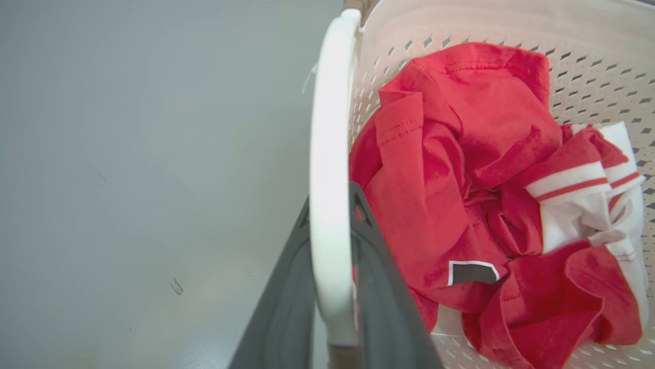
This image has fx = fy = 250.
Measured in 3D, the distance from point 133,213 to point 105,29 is 30.6 cm.
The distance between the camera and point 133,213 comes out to 33.4 cm.
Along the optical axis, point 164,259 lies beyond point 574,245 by 11.6 cm.
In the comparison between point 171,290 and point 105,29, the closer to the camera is point 171,290.
